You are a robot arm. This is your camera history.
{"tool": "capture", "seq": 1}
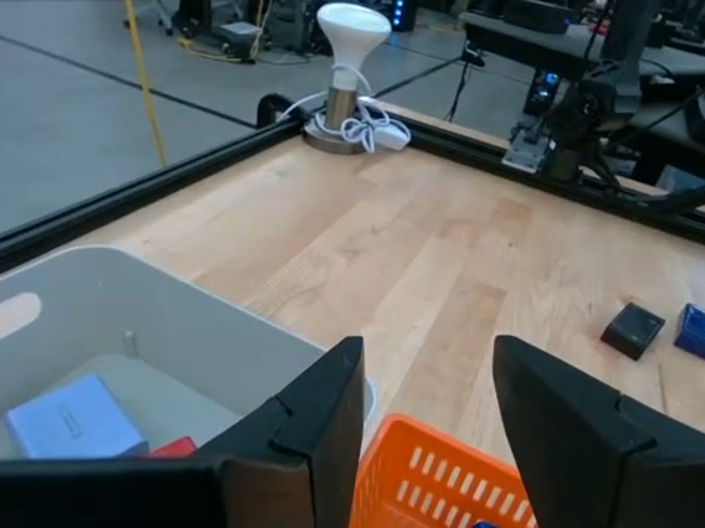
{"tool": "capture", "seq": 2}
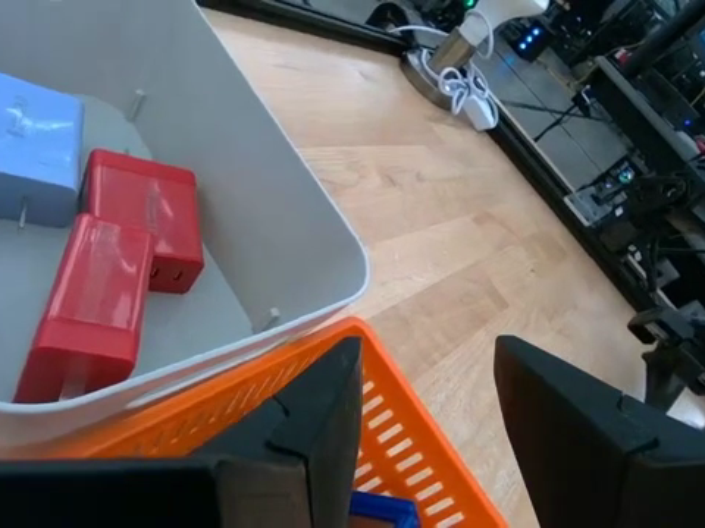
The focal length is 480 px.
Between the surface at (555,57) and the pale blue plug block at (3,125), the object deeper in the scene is the surface at (555,57).
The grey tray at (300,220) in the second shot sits 21 centimeters from the camera.
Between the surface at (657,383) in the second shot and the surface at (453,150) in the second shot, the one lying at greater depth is the surface at (453,150) in the second shot.
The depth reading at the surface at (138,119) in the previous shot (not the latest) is 278 centimeters.
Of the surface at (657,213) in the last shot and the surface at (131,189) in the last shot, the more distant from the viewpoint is the surface at (657,213) in the last shot.
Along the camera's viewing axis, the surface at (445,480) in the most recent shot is 19 centimeters out.
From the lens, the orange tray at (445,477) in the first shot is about 24 centimeters away.
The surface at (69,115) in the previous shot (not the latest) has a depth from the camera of 269 centimeters.
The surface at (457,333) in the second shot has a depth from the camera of 34 centimeters.
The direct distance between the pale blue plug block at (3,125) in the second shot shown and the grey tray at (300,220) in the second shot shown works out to 12 centimeters.
